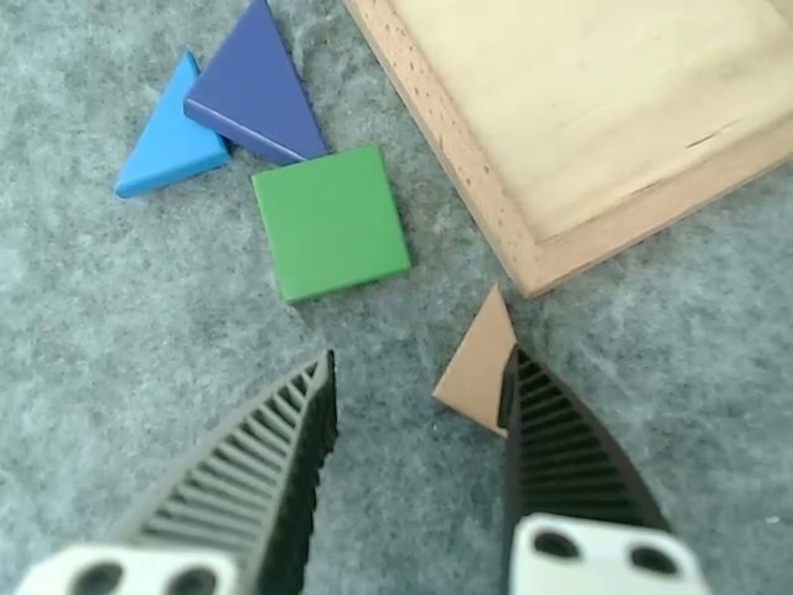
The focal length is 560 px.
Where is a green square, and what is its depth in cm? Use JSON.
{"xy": [328, 211], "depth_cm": 13.1}
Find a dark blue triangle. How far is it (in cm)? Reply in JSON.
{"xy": [249, 98], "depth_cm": 14.5}
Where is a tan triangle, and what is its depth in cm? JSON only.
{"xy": [468, 384], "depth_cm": 13.3}
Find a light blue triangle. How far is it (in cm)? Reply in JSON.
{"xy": [177, 149], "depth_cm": 14.7}
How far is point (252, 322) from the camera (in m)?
0.144
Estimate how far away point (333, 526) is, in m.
0.138
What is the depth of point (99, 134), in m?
0.155
